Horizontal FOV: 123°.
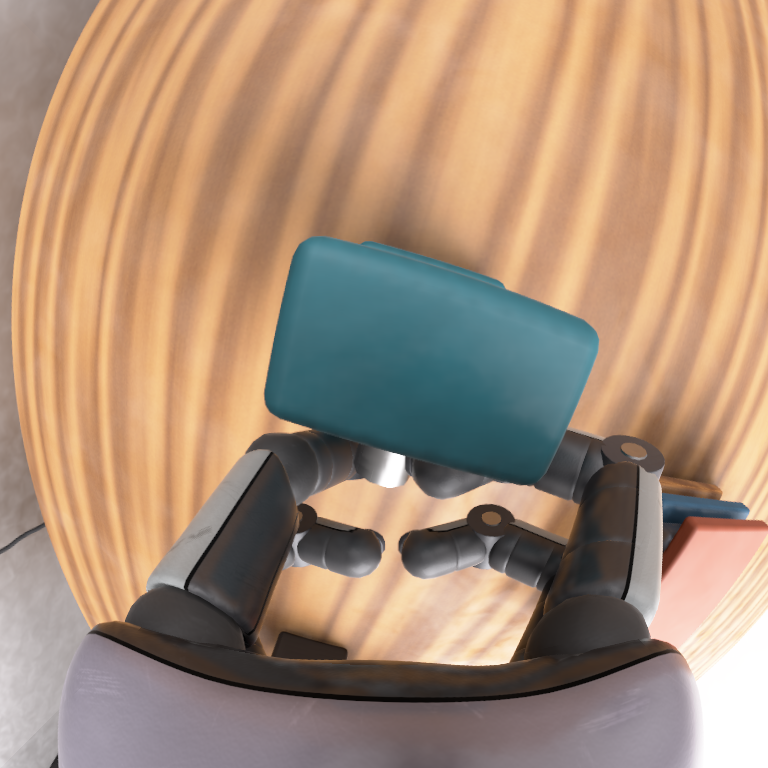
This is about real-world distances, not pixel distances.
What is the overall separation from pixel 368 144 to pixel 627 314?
0.155m

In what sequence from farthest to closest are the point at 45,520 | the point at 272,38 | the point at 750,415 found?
the point at 45,520, the point at 750,415, the point at 272,38

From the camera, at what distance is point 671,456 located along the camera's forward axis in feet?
0.573

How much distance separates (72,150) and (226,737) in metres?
0.307

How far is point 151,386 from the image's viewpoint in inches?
7.30

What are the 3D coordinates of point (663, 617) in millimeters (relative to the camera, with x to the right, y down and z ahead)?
(169, 141, 136)

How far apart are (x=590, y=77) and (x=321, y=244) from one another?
0.200 meters

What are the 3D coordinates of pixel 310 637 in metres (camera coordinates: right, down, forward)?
(-0.061, 0.211, 0.242)

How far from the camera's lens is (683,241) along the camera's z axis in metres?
0.139

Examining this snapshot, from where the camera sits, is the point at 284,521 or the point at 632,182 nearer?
the point at 284,521

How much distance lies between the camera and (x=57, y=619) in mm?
647

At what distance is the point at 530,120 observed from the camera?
131 mm

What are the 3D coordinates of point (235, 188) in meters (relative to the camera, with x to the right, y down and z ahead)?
(-0.075, -0.098, 0.151)

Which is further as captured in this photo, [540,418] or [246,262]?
[246,262]

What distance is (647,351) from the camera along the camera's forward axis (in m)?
0.159

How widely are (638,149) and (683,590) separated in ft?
0.808

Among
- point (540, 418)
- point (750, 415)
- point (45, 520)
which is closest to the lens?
point (540, 418)

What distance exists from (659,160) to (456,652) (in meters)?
0.375

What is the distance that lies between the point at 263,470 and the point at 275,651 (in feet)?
0.826

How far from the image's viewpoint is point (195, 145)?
0.144m

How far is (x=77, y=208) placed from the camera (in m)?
0.155

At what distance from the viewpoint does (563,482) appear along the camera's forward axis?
76 mm

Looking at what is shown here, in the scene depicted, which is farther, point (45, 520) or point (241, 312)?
point (45, 520)
